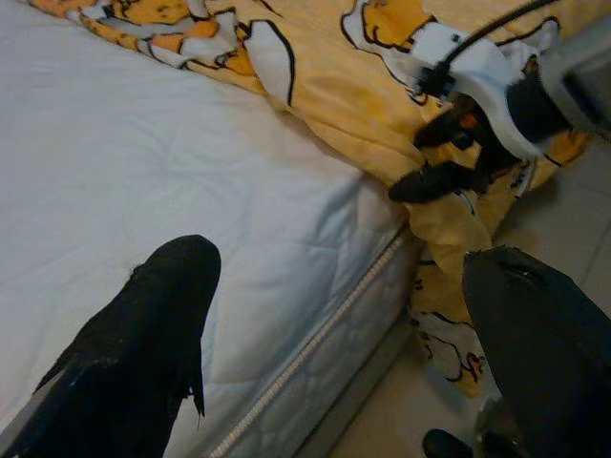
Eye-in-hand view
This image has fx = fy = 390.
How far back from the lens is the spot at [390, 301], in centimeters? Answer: approx. 50.8 centimeters
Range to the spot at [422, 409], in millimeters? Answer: approx. 825 millimeters
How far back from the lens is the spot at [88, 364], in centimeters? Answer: approx. 5.7 centimeters
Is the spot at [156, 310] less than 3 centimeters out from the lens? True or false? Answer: false
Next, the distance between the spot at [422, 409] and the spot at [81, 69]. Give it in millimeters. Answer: approx. 858 millimeters
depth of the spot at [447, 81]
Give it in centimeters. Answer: approx. 25.7 centimeters
